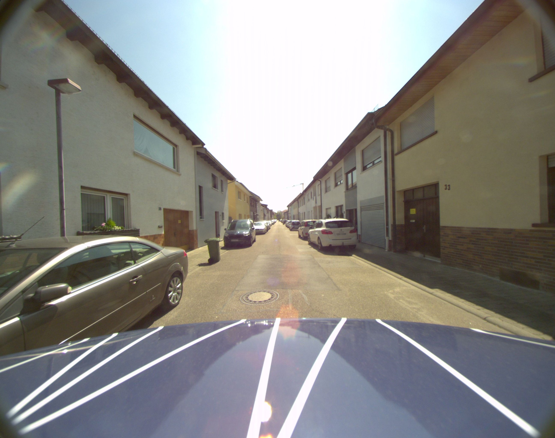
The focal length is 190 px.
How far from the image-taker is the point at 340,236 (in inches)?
354

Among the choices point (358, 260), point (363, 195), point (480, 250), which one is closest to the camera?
point (480, 250)

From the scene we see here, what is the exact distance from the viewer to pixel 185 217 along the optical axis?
10.6 m

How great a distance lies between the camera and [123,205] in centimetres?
626

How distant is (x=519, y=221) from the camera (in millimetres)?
3928

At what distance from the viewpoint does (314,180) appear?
76.4 feet

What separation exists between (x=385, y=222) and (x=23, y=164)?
1102 cm

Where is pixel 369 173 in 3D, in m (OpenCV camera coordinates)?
(4.78, -2.50, 10.27)

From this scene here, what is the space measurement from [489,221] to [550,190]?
3.56ft

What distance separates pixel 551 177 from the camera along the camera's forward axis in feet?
11.8

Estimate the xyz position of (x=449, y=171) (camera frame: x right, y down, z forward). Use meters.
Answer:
(4.83, -1.40, 5.51)

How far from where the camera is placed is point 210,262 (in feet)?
25.0

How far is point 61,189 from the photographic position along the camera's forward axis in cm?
439

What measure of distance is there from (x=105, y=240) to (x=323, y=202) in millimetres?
18425

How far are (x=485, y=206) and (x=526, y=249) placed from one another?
46.0 inches

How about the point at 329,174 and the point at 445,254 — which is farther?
the point at 329,174

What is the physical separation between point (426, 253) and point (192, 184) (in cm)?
1134

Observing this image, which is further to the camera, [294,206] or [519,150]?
[294,206]

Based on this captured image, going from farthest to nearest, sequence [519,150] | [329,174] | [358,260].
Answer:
[329,174]
[358,260]
[519,150]

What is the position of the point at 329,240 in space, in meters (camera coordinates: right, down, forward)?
(2.34, 0.91, 9.01)

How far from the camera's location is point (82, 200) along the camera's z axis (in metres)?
4.97

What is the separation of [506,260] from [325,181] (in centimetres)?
1652

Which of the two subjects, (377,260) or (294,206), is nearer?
(377,260)
